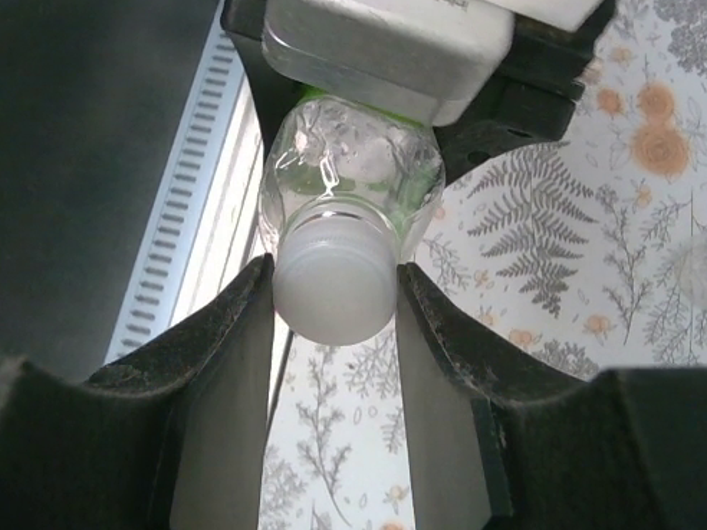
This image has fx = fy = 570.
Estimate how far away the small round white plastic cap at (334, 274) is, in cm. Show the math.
True span ≈ 3.3 cm
Endpoints: (334, 216), (334, 345)
Span in pixels = 345 − 216 = 129 px
Distance from the camera = focal length × true span ÷ span in pixels = 570 × 3.3 ÷ 129 = 14.6 cm
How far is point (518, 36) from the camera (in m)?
0.097
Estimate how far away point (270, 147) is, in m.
0.210
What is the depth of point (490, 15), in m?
0.093
